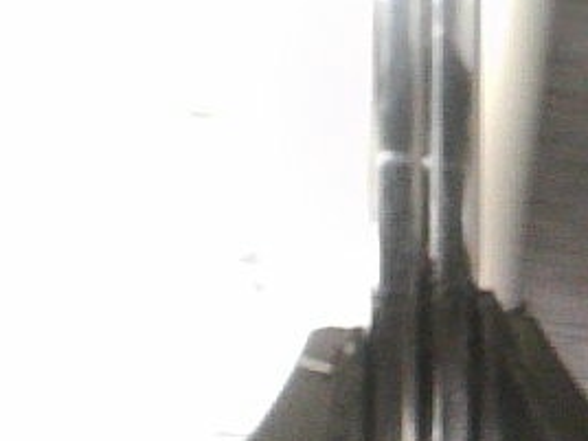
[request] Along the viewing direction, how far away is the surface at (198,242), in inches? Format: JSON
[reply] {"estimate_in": 7.6}
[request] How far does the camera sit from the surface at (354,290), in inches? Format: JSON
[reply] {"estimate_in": 7.6}
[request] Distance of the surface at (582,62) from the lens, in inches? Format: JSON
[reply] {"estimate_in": 6.9}
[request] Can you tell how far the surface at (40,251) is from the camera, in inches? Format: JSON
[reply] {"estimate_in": 7.8}
